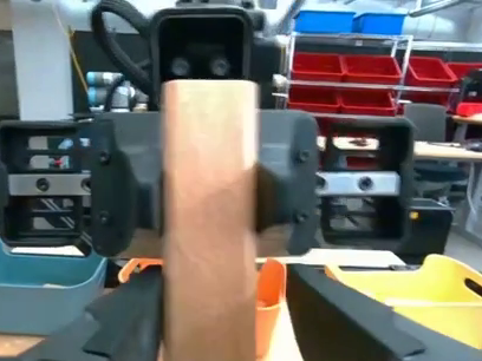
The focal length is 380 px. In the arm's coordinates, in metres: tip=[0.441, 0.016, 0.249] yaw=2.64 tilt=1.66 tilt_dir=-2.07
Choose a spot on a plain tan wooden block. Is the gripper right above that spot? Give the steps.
Plain tan wooden block: at (208, 106)
Spot straight below the gripper: (225, 279)
Gap right in the picture ≈ -0.006 m
Gap up in the picture ≈ 0.001 m
Picture right, in the arm's axes = (cos(yaw), sin(yaw)) = (cos(2.64), sin(2.64)) = (-0.877, 0.481)
Picture up, in the arm's axes = (-sin(yaw), cos(yaw)) = (-0.481, -0.877)
Move = gap right × picture right + gap up × picture up = -0.006 × (-0.877, 0.481) + 0.001 × (-0.481, -0.877) = (0.005, -0.004) m
Goal = tip + move = (0.441, 0.016) + (0.005, -0.004) = (0.446, 0.012) m
Distance to move = √(0.005² + (-0.004)²) = 0.006 m
Lined up (within 0.02 m)? 0.006 < 0.02, so yes
